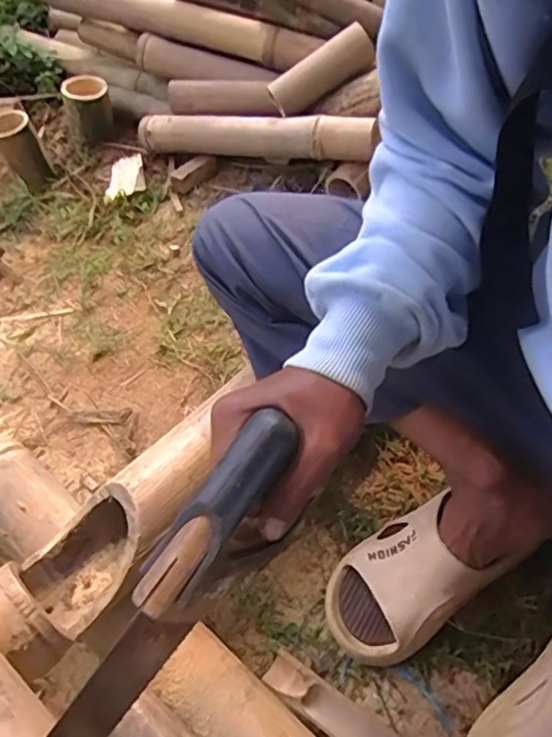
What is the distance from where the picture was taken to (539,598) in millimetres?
595

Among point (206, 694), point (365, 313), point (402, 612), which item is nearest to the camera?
point (365, 313)

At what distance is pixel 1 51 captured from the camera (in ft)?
3.815

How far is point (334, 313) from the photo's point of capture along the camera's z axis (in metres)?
0.367

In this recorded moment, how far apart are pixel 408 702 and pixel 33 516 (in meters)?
0.416

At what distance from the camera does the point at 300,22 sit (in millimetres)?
962

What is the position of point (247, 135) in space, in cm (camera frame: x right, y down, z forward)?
(-4.7, -38.5, 97.3)

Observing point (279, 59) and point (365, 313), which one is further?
point (279, 59)

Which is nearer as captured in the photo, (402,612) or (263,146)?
(402,612)

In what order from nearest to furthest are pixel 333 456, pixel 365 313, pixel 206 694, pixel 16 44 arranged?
pixel 333 456
pixel 365 313
pixel 206 694
pixel 16 44

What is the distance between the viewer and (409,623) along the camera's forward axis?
560 mm

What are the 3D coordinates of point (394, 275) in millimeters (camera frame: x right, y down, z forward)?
(72, -57, 360)

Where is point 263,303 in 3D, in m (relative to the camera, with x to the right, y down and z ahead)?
(-0.012, -0.059, 0.536)

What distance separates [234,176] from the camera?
1.027 meters

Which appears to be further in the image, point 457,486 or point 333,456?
point 457,486

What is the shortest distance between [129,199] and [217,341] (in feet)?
1.112

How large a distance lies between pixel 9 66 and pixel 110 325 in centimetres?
66.8

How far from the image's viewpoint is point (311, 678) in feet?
1.769

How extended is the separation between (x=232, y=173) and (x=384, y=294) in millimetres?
749

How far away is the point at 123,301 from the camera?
2.948 ft

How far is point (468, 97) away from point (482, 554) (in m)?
0.404

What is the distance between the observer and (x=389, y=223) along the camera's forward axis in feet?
1.258

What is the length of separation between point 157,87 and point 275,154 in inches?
11.20
